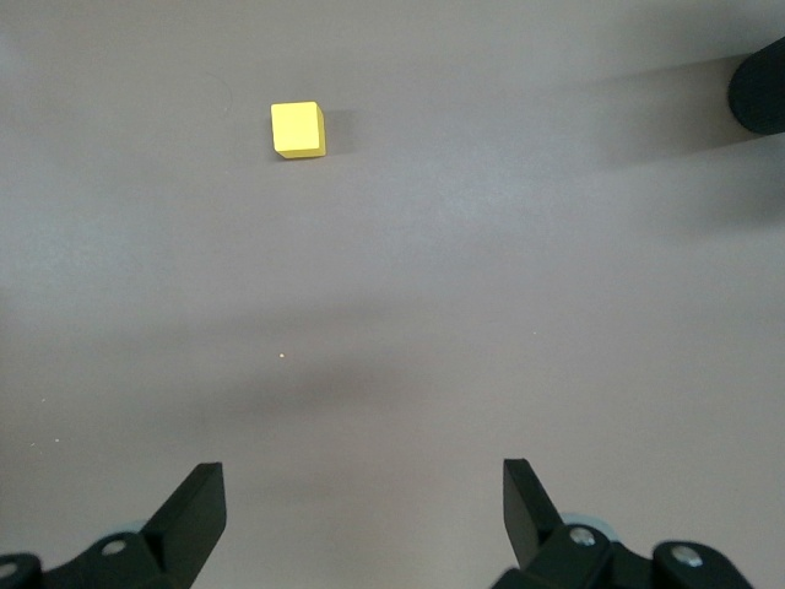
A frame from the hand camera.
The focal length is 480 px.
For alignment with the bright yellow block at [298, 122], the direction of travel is left.
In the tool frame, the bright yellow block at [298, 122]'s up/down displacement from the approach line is 203 mm up.
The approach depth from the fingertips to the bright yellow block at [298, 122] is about 360 mm.
